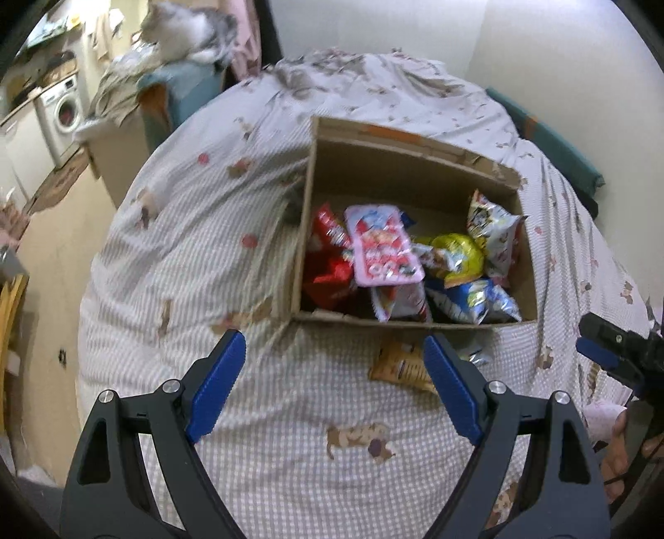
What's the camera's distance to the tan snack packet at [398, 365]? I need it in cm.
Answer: 24
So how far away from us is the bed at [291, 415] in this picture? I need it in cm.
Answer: 21
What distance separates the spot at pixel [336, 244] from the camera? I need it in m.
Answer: 0.23
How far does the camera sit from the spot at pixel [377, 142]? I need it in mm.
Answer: 408
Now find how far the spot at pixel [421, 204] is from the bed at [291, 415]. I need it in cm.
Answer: 32
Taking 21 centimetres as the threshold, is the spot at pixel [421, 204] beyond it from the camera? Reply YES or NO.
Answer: YES.
